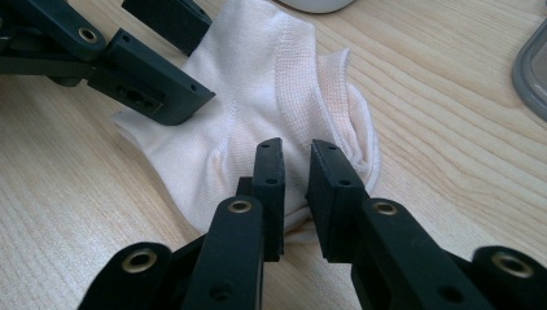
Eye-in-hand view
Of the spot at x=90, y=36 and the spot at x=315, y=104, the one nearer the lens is the spot at x=90, y=36.
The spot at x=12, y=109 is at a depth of five inches.
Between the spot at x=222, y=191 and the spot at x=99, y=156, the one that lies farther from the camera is the spot at x=99, y=156.
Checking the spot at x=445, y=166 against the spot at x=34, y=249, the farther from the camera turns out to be the spot at x=445, y=166.
